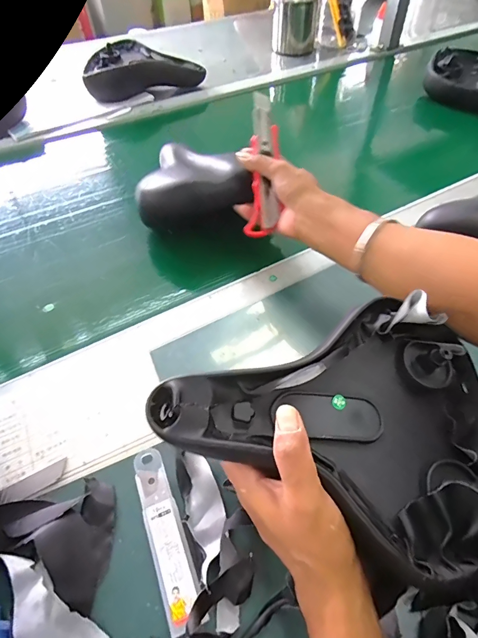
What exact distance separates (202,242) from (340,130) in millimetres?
967

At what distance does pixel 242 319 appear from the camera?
41.3 cm

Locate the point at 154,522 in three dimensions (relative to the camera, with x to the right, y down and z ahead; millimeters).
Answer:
(-62, 150, 272)

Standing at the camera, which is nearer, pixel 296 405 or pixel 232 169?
pixel 296 405

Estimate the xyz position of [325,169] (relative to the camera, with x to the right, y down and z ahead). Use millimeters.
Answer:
(321, -554, 1372)

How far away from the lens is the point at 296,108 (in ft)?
3.760

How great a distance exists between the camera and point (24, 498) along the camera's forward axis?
293 millimetres

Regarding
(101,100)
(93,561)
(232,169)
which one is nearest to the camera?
(93,561)

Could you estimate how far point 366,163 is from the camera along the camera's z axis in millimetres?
1276

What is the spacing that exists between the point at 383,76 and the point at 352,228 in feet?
3.097

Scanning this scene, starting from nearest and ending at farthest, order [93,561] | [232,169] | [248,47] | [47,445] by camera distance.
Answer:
[93,561], [47,445], [232,169], [248,47]

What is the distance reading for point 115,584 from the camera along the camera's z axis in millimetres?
259

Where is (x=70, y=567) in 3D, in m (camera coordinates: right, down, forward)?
(-0.117, 0.172, 0.256)

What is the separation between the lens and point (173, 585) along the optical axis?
0.248m

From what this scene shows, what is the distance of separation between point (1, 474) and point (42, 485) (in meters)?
0.038

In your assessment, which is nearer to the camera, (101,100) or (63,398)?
(63,398)

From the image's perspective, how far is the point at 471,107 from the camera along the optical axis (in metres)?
0.764

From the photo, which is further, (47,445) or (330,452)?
(47,445)

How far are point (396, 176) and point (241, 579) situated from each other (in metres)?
1.305

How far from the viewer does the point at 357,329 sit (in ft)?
0.900

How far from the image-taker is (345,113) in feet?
3.806

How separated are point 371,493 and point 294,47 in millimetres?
1147

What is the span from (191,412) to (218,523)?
0.099m
